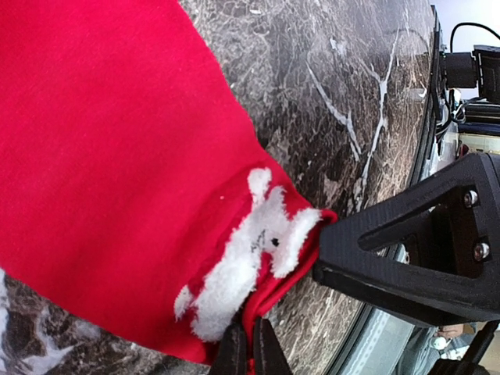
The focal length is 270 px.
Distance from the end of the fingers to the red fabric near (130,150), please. The Euclidean distance from the gripper fingertips to the red fabric near (130,150) is 0.074 metres.
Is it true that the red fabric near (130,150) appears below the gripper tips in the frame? No.
